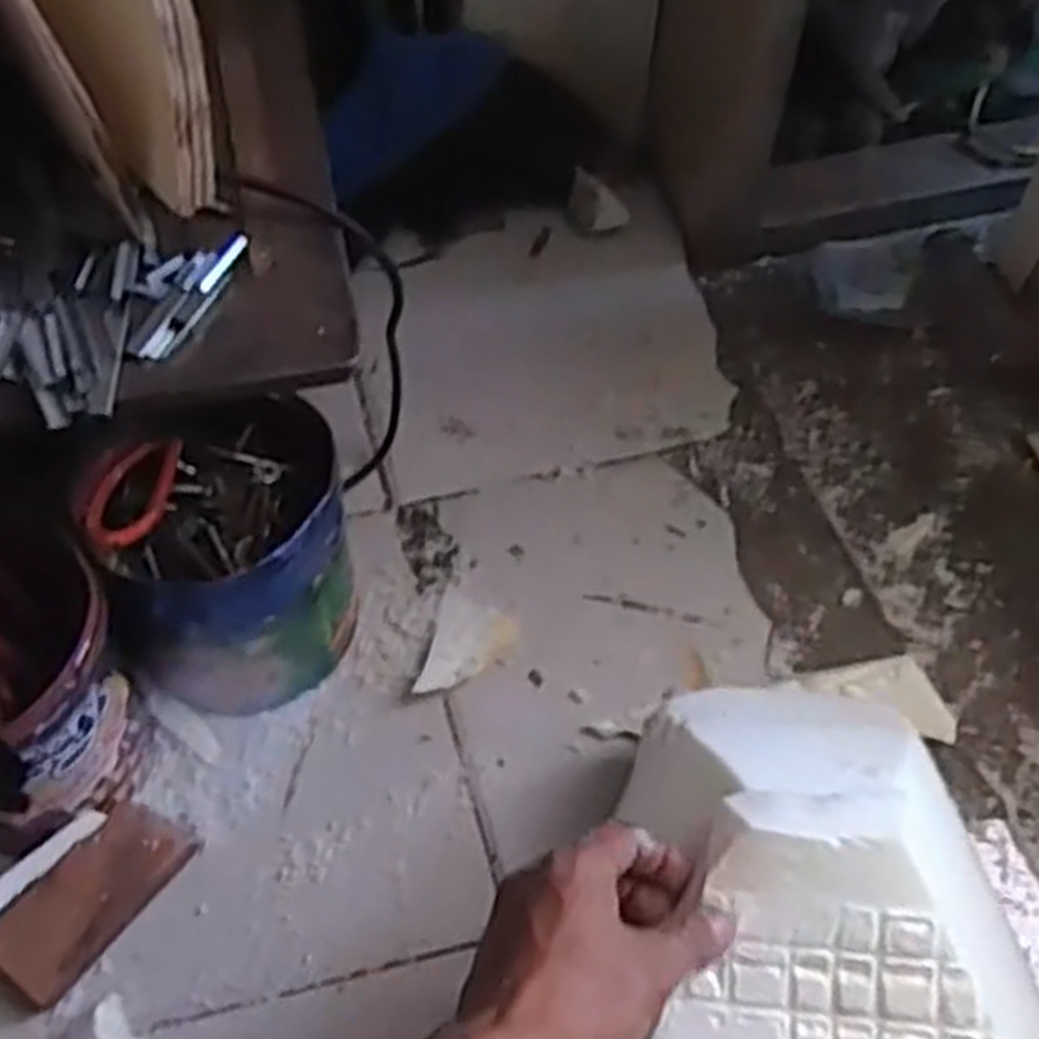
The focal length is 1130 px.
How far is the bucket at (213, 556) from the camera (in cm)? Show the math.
Opposite edges: (213, 408), (213, 716)
Physical span ~ 18.4 cm
Span in the image = 716 - 408 = 308 px
Depth = focal length * physical span / span in the image = 1130 * 18.4 / 308 = 67.5 cm
